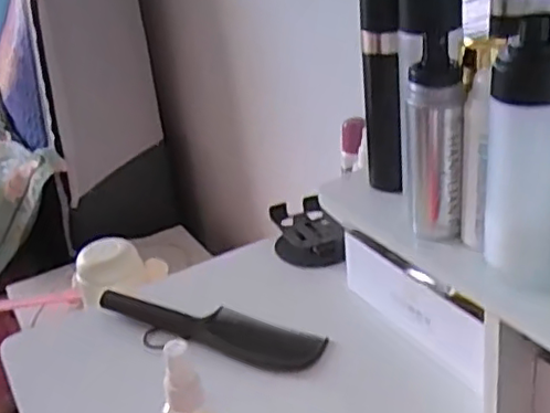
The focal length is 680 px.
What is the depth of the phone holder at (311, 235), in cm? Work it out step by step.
Endpoints: (274, 243), (344, 243)
True size ~ 7.0 cm
Size in pixels = 344 - 274 = 70 px
Depth = focal length * true size / size in pixels = 680 * 7.0 / 70 = 68.0 cm
